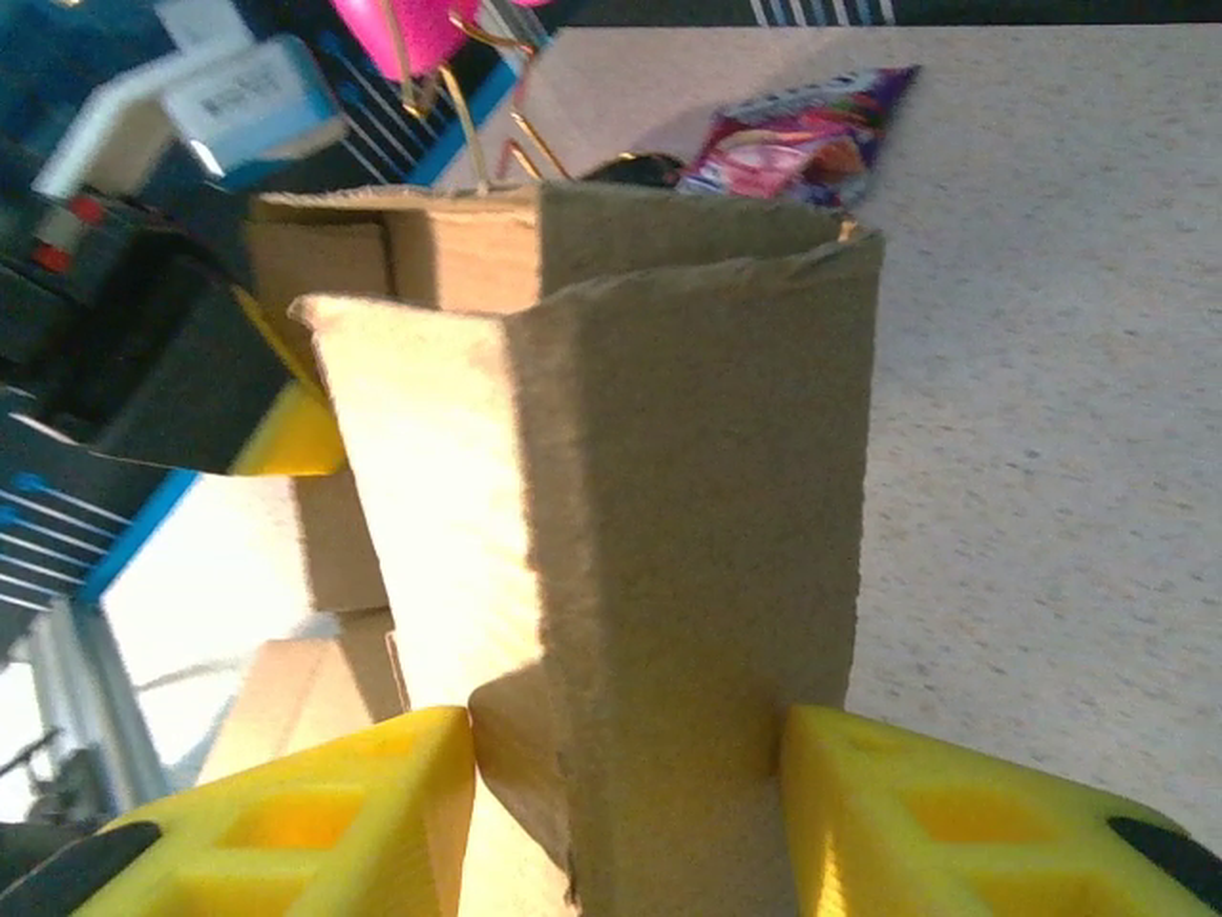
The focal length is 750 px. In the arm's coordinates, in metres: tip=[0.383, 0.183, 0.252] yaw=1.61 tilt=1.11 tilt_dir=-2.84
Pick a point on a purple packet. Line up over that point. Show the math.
Purple packet: at (802, 144)
Where the gripper would land: (624, 743)
Gap right in the image ≈ 0.020 m
Gap up in the image ≈ 0.367 m
Image right, in the arm's axes = (cos(yaw), sin(yaw)) = (cos(1.61), sin(1.61)) = (-0.039, 0.999)
Image up, in the arm's axes = (-sin(yaw), cos(yaw)) = (-0.999, -0.039)
Move = gap right × image right + gap up × image up = 0.020 × (-0.039, 0.999) + 0.367 × (-0.999, -0.039) = (-0.367, 0.006) m
New position = tip + move = (0.383, 0.183) + (-0.367, 0.006) = (0.016, 0.189) m
Distance to move = √((-0.367)² + 0.006²) = 0.367 m
Lined up already (within 0.02 m)? 0.367 ≥ 0.02, so no
